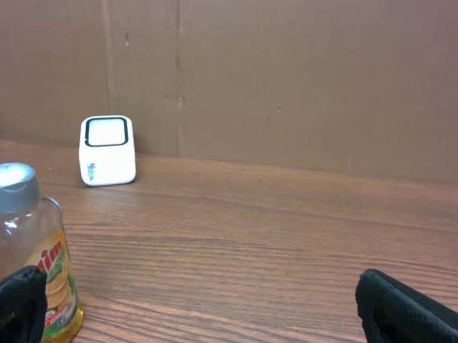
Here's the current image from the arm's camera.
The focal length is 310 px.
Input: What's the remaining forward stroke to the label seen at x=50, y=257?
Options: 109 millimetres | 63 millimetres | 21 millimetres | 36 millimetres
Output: 109 millimetres
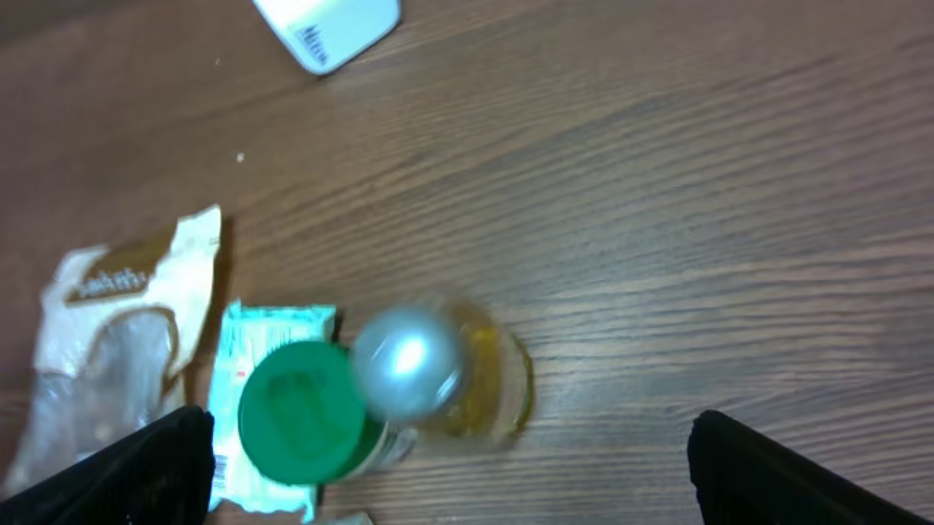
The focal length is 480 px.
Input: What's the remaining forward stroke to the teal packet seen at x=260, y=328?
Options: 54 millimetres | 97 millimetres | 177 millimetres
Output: 177 millimetres
